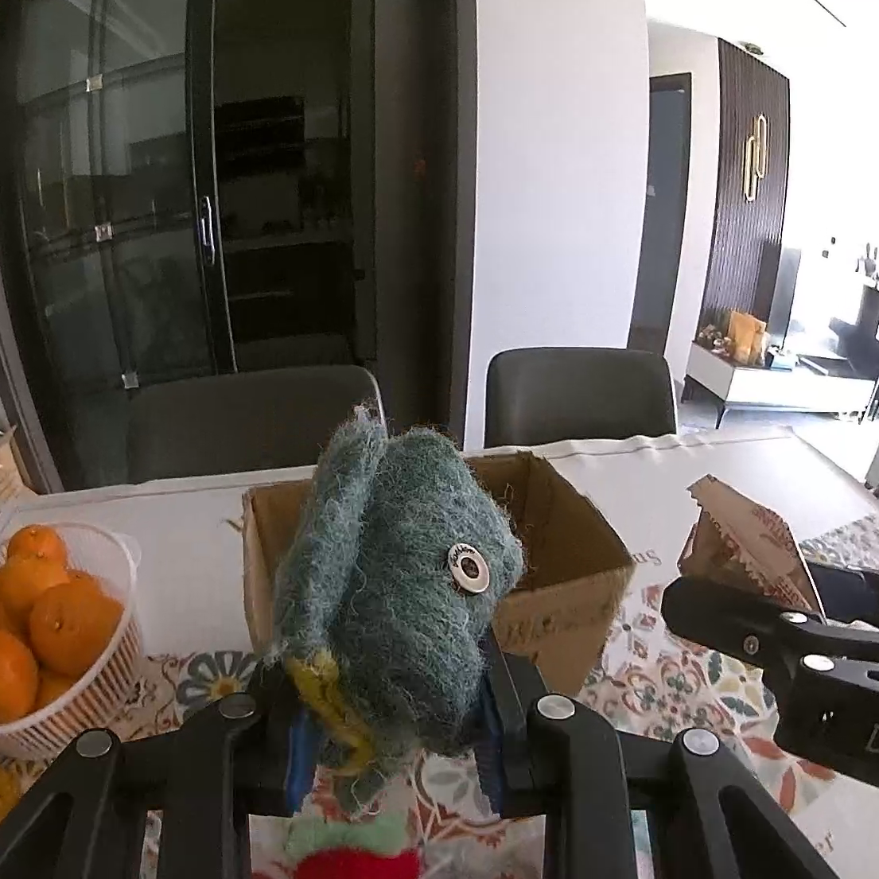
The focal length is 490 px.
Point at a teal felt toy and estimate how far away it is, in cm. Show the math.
Pixel: (394, 574)
Edges: (275, 583), (480, 652)
Size in pixels = √((480 − 275)² + (652 − 583)²) = 216 px
Real size ≈ 4.1 cm
Depth = focal length × real size ÷ size in pixels = 490 × 4.1 ÷ 216 = 9.3 cm
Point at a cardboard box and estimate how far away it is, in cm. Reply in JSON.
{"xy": [558, 617], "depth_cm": 27.6}
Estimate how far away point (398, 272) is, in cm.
152.3
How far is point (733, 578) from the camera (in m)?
0.111
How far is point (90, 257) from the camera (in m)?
1.174
